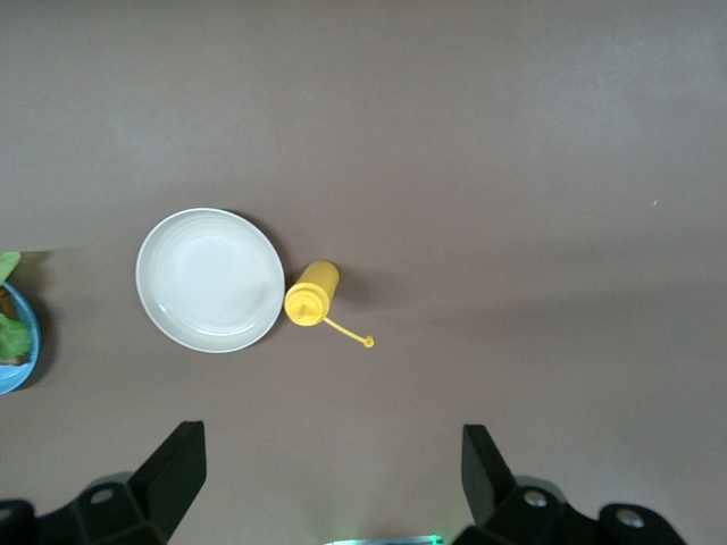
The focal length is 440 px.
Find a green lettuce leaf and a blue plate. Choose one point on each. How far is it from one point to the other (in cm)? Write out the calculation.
Green lettuce leaf: pixel (16, 341), depth ≈ 60.4 cm
Blue plate: pixel (14, 375), depth ≈ 62.8 cm
Difference across the image ≈ 5.8 cm
Depth difference = 62.8 − 60.4 = 2.4 cm
Total distance = √(difference across the image² + depth difference²) = √(5.8² + 2.4²) = 6.3 cm
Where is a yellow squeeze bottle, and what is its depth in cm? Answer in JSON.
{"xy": [309, 298], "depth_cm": 44.8}
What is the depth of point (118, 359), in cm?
63.6
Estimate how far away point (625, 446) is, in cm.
64.7
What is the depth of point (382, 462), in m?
0.664
